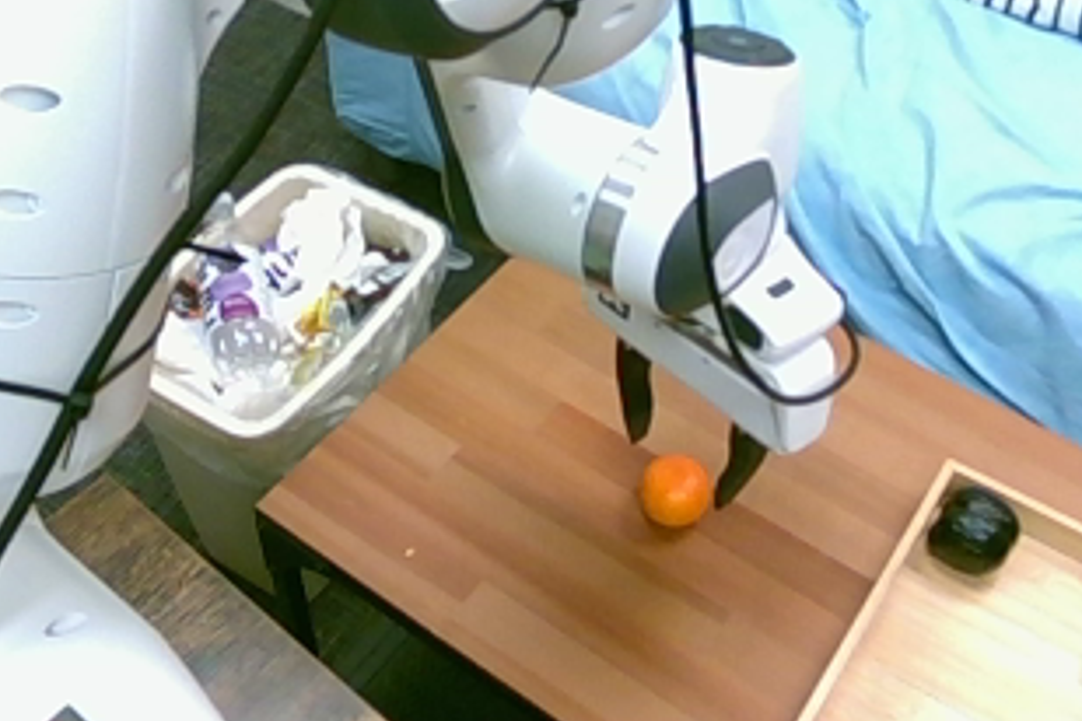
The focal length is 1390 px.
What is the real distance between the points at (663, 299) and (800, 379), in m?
0.143
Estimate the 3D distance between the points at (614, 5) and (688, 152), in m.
0.211
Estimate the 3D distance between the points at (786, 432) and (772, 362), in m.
0.051
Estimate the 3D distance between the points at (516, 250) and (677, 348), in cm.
17.9
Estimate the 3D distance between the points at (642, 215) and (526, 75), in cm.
16.5
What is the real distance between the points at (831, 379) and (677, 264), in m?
0.186
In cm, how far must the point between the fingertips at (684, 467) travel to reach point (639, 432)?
4.2
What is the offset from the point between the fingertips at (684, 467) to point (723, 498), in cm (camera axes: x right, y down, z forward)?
2.0, 1.6, -4.3
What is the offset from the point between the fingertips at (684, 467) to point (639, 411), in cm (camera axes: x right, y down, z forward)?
-3.3, -4.1, 0.1
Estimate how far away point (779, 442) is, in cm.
87.8
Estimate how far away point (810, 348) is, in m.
0.856
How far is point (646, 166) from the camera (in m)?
0.752
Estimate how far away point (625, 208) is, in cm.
74.7
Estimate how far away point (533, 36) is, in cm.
56.5
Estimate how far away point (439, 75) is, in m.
0.696
